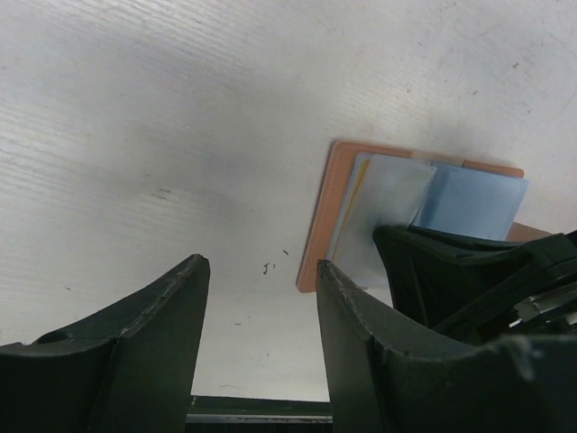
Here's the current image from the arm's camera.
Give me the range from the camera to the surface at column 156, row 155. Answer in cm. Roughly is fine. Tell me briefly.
Close to 20 cm.

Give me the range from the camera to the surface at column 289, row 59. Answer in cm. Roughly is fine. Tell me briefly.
Close to 21 cm.

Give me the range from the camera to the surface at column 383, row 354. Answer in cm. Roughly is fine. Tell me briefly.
Close to 6 cm.

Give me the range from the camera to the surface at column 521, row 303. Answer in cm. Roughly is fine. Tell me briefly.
Close to 15 cm.

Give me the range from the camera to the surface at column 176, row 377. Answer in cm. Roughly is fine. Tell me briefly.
Close to 10 cm.

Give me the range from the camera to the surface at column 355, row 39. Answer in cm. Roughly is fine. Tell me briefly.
Close to 22 cm.

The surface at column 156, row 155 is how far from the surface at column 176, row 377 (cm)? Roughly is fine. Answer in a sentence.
I get 13 cm.

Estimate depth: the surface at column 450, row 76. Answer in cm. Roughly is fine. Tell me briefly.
About 25 cm from the camera.

